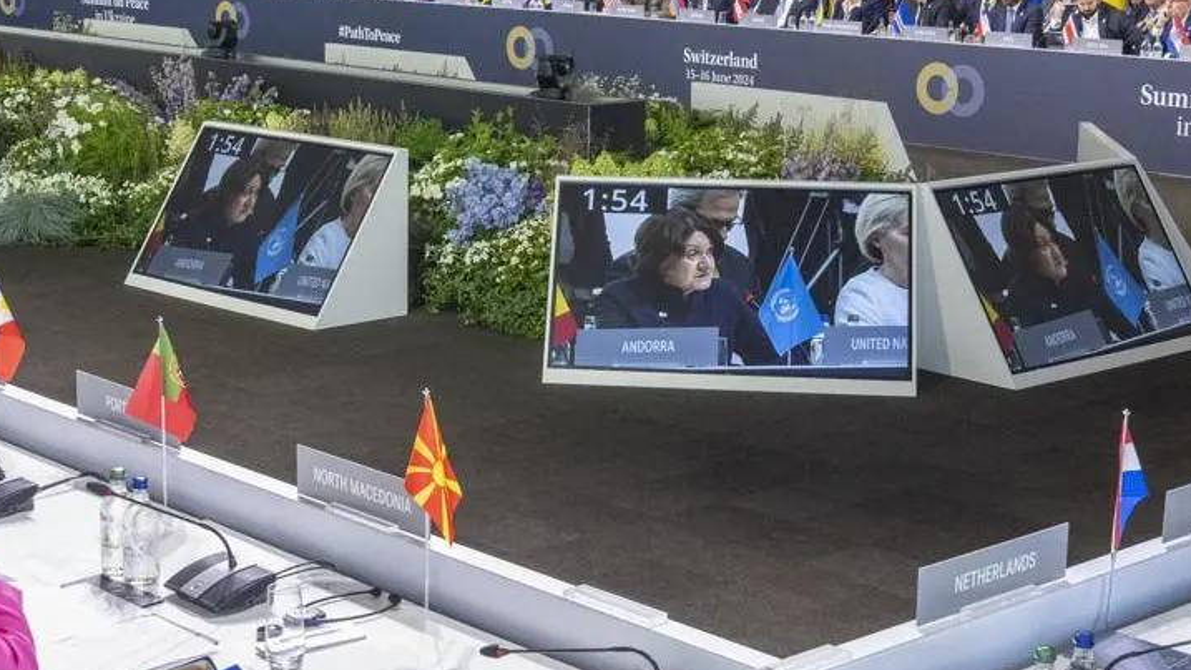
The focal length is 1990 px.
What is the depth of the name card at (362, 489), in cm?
399.2
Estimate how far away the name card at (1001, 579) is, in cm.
353.5
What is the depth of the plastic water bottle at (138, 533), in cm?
390.4
